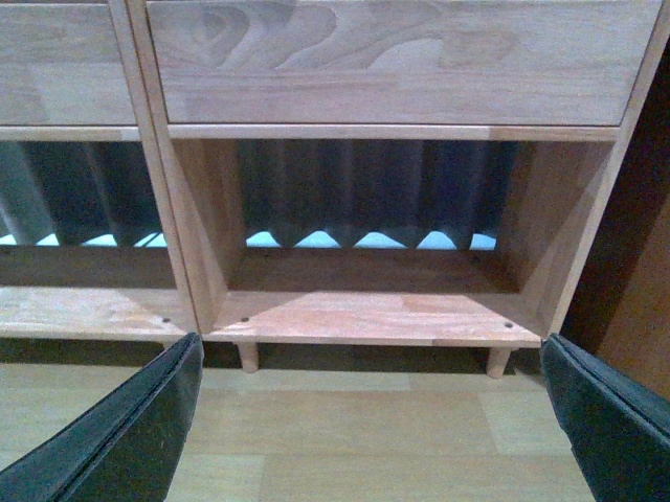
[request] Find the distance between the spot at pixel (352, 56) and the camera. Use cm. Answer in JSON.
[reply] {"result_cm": 43.9}
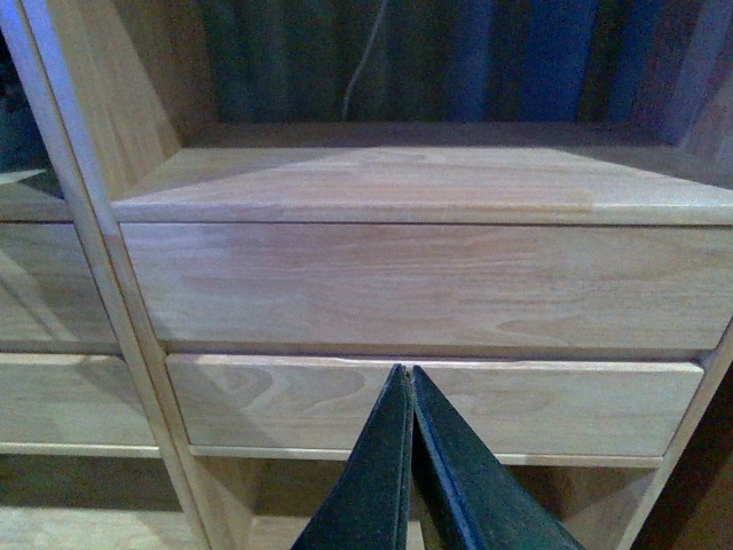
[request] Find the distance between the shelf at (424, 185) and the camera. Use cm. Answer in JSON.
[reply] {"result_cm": 41.2}
